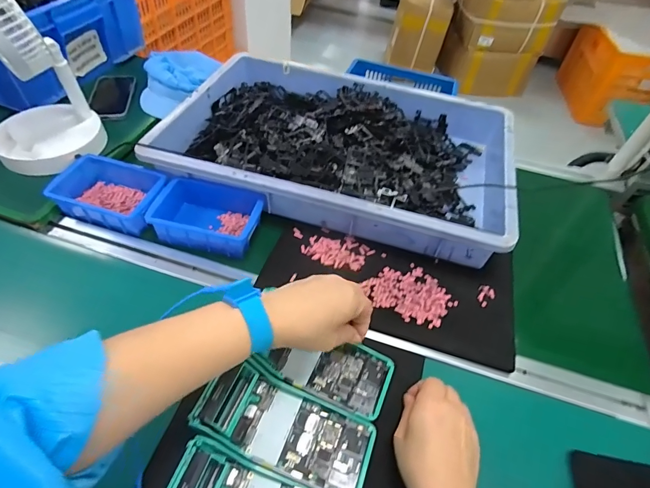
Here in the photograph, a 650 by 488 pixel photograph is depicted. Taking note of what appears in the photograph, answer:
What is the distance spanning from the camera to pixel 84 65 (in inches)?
29.07

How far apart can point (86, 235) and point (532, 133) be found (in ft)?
7.910

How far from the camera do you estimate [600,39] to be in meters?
1.869

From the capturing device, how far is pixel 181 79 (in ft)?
2.360

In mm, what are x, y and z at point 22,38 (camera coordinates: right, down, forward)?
(-372, -253, 467)

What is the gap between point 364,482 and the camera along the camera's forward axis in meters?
0.356

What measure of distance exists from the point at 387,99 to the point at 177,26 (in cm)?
84.7

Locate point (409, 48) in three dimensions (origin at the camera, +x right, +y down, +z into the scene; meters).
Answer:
(0.459, -1.058, 2.057)

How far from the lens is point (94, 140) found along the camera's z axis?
62.7 cm

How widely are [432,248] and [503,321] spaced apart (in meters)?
0.131

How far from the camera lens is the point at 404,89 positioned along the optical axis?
73.1cm

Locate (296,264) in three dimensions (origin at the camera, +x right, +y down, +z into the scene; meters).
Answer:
(-0.040, 0.029, 0.535)

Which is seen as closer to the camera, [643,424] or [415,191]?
[643,424]

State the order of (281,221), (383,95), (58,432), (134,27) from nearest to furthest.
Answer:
(58,432) < (281,221) < (383,95) < (134,27)

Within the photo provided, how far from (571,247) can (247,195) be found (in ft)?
2.297

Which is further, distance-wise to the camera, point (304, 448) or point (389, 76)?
point (389, 76)

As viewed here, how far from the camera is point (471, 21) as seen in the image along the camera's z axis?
1.931m

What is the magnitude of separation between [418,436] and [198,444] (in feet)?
0.636

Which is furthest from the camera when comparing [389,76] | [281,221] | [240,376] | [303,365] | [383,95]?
[389,76]

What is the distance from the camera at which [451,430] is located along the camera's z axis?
1.132 feet

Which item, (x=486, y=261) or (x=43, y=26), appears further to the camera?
(x=43, y=26)

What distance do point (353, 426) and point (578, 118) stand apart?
89.43 inches

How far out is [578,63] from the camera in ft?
6.580
